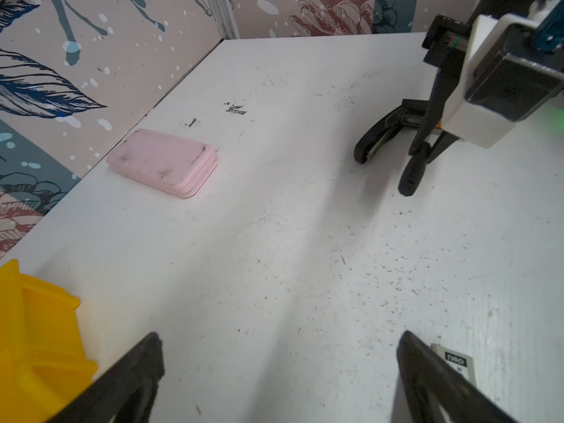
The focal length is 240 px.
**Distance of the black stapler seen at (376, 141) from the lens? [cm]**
31.8 centimeters

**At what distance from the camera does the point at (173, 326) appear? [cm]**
25.8 centimeters

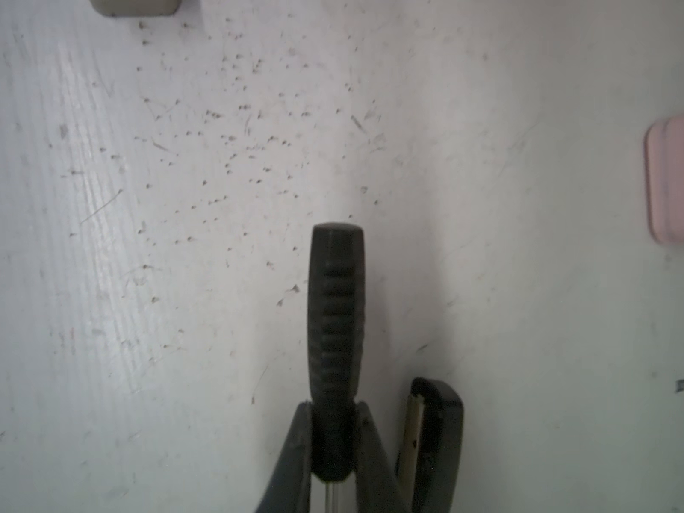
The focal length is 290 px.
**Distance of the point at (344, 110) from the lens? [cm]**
14.9 centimeters

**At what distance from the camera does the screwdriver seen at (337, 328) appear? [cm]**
7.6 centimeters

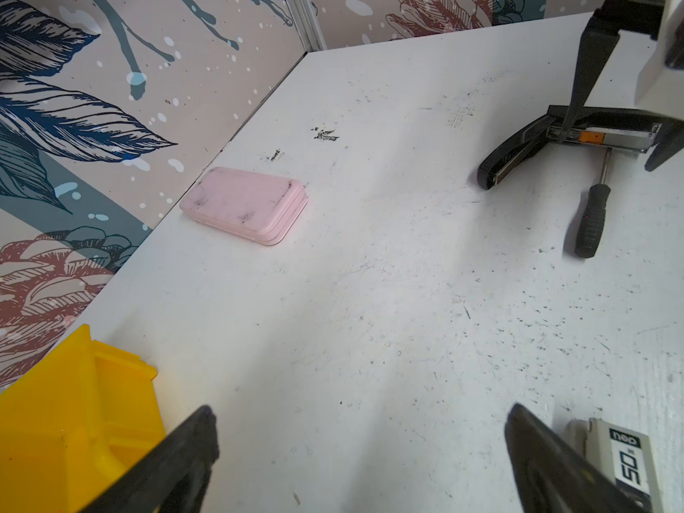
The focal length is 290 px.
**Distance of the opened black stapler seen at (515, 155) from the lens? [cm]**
29.3 centimeters

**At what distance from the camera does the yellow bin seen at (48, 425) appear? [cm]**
30.8 centimeters

